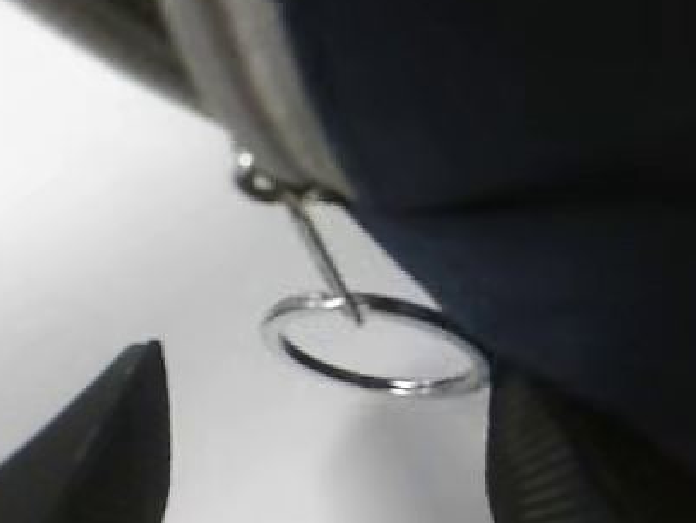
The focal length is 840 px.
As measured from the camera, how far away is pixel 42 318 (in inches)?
8.64

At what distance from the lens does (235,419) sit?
0.190m

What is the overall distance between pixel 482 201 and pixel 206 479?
13.1 centimetres

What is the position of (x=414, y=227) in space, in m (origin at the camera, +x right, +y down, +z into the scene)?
(0.006, -0.003, 0.081)

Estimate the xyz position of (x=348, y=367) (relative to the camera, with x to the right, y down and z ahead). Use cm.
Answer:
(0.0, 2.3, 18.6)

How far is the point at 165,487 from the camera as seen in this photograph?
115mm

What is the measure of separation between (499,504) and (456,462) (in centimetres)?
5.5

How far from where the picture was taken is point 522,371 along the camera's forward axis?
0.348ft

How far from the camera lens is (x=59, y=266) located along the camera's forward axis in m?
0.225

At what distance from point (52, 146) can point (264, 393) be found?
0.352 ft

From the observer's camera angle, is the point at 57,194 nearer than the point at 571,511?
No

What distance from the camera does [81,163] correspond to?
0.237 metres

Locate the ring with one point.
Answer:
(376,342)

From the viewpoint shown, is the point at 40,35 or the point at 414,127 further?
the point at 40,35

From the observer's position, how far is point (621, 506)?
0.258 ft

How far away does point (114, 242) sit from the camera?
222 millimetres

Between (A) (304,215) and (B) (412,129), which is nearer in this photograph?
(B) (412,129)

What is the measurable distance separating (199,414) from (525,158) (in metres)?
0.144
